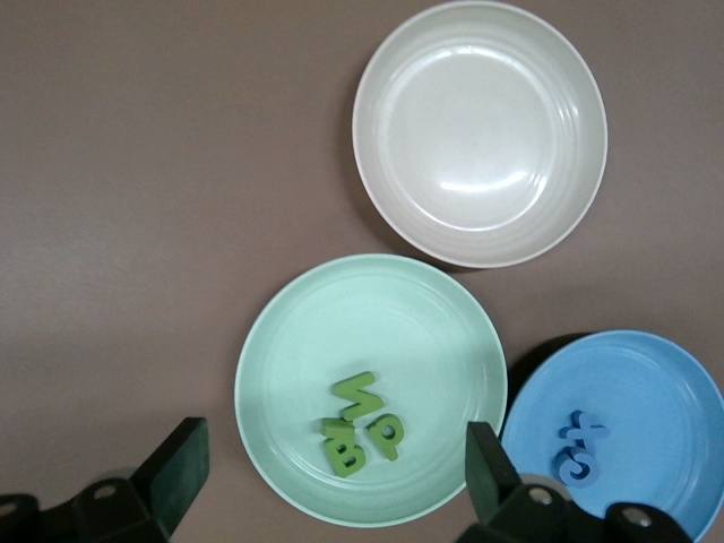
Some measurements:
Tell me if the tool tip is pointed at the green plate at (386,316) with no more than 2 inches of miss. Yes
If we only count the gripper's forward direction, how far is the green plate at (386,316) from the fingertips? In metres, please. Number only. 0.174
